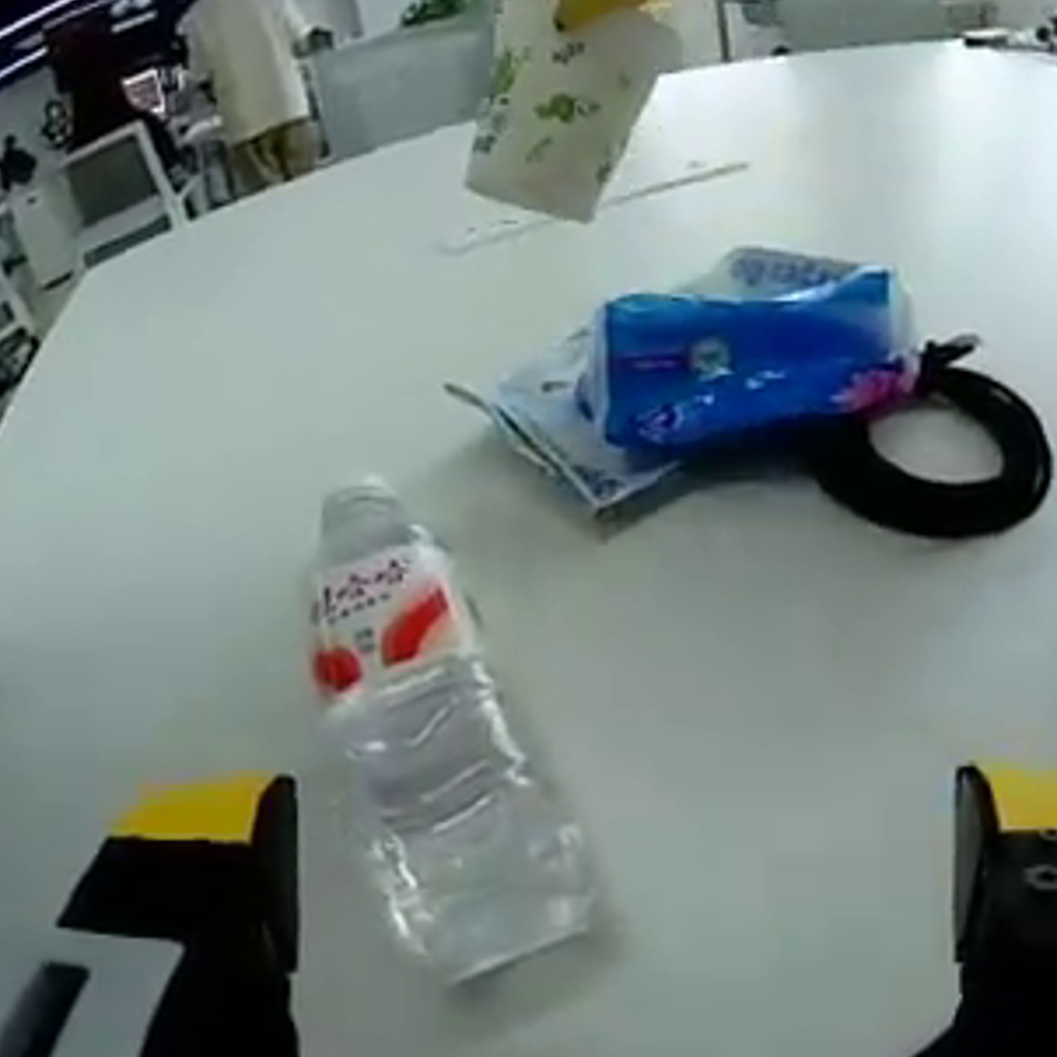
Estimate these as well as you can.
**If a spotlight sweeping sideways lit the black tape roll at pixel [838, 453] first and then the paper cup at pixel [568, 96], which way was it moving, right or left?**
left

**When a scanner sweeps this picture from top to bottom, does it reach the paper cup at pixel [568, 96] earlier than the black tape roll at pixel [838, 453]?**
yes

**Which direction, right or left in the image, do you nudge the paper cup at pixel [568, 96] to move it farther from the black tape roll at pixel [838, 453]?**
left

